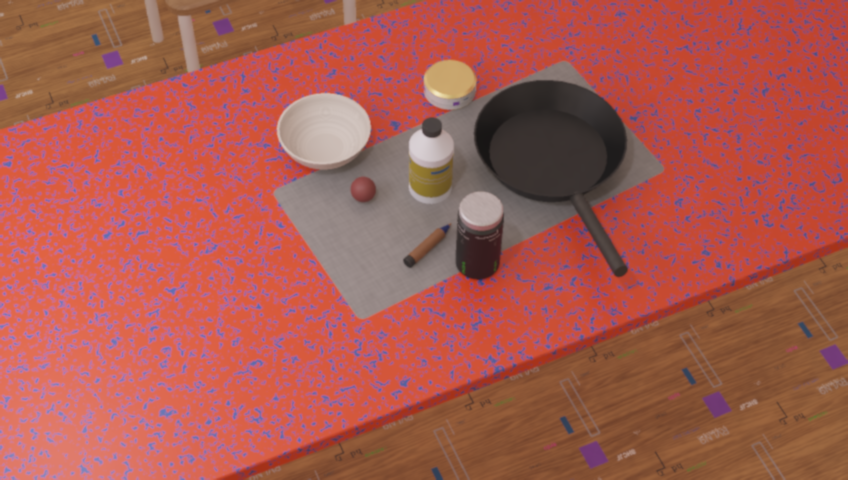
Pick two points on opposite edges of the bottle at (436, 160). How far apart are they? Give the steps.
Real size ~ 6.4 cm
Edge pixels: (409, 160), (452, 160)
Apparent size = 452 - 409 = 43 px
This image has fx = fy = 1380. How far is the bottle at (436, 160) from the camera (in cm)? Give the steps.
Depth = focal length * real size / apparent size = 1380 * 6.4 / 43 = 205.4 cm
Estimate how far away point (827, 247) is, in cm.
209.8
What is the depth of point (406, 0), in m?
3.609
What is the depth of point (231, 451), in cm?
187.8
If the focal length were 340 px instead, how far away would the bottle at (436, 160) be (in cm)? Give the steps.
Depth = focal length * real size / apparent size = 340 * 6.4 / 43 = 50.6 cm
